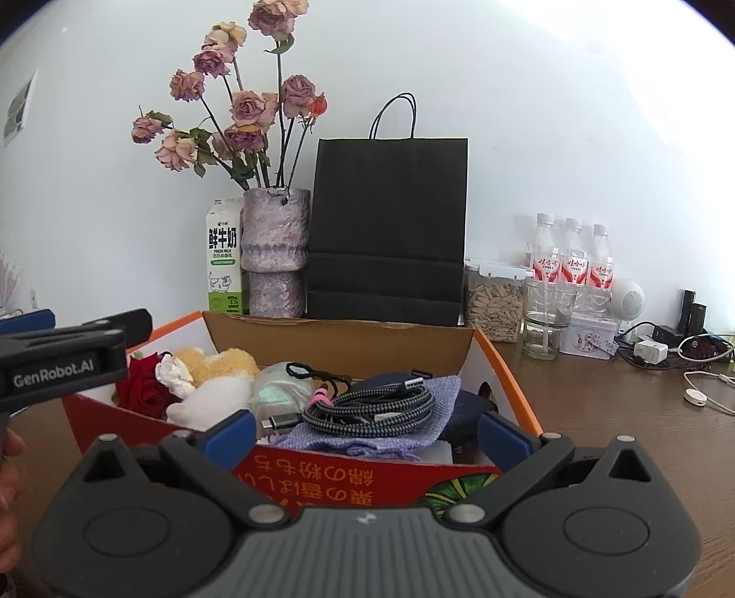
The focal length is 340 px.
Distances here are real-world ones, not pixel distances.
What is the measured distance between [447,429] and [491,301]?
1.203 feet

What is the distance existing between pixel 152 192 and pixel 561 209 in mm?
940

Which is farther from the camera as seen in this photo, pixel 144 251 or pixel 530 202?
pixel 144 251

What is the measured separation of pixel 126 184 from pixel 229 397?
0.853 meters

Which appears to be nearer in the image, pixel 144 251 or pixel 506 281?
pixel 506 281

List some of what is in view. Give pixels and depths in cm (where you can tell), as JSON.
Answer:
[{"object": "coiled cable", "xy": [372, 410]}, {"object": "table", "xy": [613, 399], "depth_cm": 34.0}, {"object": "purple pouch", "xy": [389, 444], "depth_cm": 16.4}]

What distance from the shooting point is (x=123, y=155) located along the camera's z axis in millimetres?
675

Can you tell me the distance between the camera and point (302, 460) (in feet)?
0.490

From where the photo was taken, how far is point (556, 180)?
535 mm

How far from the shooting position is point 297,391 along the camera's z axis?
0.823 feet

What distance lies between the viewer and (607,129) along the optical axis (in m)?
0.474

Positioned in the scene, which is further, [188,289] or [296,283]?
[188,289]

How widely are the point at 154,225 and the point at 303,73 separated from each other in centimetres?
51.4

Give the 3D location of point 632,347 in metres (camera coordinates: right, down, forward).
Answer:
(0.498, 0.029, 0.502)

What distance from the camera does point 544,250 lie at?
532mm

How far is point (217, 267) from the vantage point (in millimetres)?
606

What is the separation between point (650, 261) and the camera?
53.0 cm

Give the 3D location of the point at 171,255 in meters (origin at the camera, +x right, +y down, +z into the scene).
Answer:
(-0.487, -0.189, 0.729)
